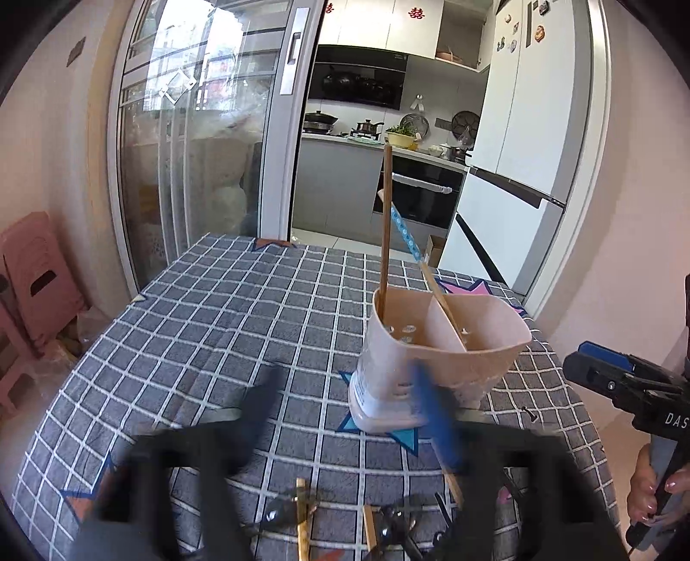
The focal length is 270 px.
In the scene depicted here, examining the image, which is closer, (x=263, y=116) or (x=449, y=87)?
(x=263, y=116)

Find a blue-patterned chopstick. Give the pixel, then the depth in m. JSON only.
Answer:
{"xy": [414, 254], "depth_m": 0.243}

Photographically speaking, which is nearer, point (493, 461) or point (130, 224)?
point (493, 461)

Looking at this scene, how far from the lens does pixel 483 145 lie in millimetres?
1006

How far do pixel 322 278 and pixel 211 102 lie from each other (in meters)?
0.506

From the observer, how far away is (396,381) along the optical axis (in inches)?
8.08

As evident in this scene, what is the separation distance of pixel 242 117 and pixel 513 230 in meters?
0.786

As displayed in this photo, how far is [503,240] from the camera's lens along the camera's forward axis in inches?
28.80

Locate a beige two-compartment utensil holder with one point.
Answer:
(449,345)

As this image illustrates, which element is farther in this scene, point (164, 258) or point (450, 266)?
point (450, 266)

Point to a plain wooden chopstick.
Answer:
(387, 225)

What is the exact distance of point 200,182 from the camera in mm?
581

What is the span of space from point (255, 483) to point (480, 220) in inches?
43.89

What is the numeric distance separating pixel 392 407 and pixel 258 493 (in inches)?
5.80

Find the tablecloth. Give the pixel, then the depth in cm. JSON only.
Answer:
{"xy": [216, 323], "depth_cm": 34.2}

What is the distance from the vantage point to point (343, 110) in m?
1.913

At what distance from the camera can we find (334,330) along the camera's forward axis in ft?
1.223

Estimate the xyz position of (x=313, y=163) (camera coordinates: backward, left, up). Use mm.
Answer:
(-1796, 255, 980)

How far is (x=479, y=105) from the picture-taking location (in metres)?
1.689

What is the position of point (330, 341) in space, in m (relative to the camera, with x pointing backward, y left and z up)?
(-0.354, 0.024, -0.062)

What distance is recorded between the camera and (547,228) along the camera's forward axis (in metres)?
0.520
